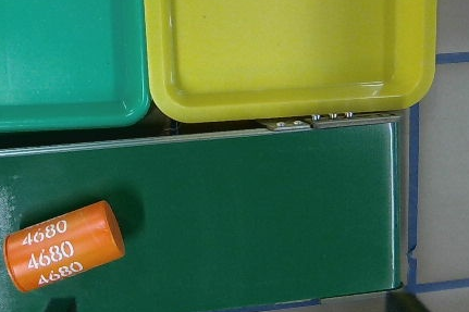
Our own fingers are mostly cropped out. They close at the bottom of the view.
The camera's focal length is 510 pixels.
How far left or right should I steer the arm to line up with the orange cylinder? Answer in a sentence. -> The side offset from the fingertips to the orange cylinder works out to 0.095 m to the left.
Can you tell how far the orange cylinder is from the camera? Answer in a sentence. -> The z-distance from the camera to the orange cylinder is 0.382 m.
